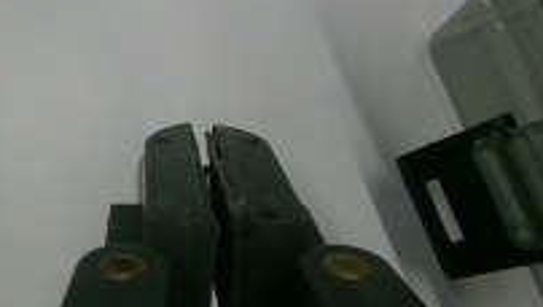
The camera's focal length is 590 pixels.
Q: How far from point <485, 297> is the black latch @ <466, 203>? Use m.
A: 0.027 m
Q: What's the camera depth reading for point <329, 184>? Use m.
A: 0.137 m
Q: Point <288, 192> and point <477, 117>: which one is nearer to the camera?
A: point <288, 192>
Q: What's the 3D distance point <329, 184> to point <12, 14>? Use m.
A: 0.086 m
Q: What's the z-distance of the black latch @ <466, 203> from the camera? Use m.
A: 0.122 m
